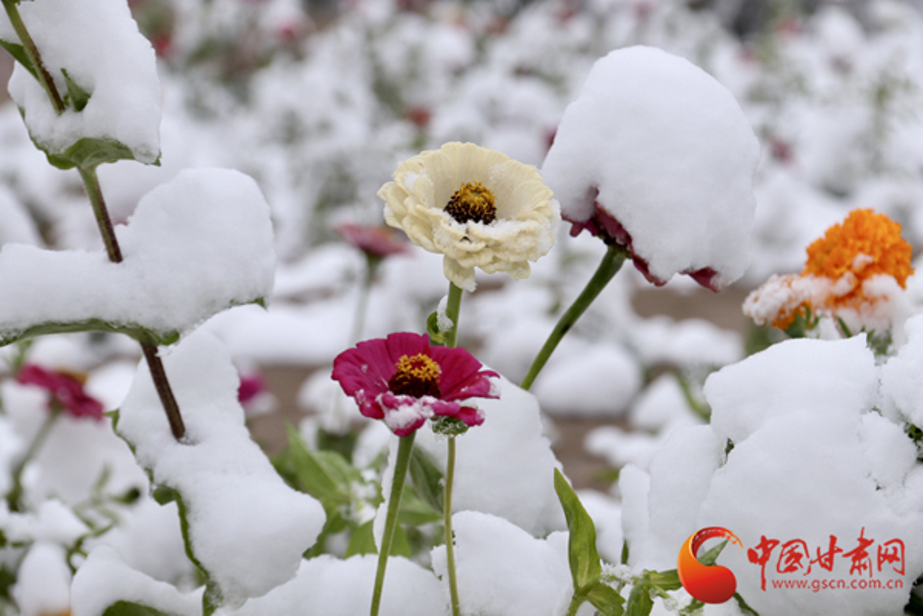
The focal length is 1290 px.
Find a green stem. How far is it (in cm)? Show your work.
Location: (146, 347)
Edge pixels: (82, 168), (180, 439)
Span in the image = sqrt((180 - 82)^2 + (439 - 168)^2) = 288 px
True span ≈ 10.2 cm
Depth = focal length * true span / span in the image = 1290 * 10.2 / 288 = 45.7 cm
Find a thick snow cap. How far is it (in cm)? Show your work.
Location: (659, 167)
Edge pixels: (597, 62), (729, 281)
Span in the image = sqrt((729 - 597)^2 + (281 - 62)^2) = 256 px
True span ≈ 9.3 cm
Depth = focal length * true span / span in the image = 1290 * 9.3 / 256 = 46.9 cm
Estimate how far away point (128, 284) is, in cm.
43.5
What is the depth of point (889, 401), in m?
0.434
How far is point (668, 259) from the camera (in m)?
0.457
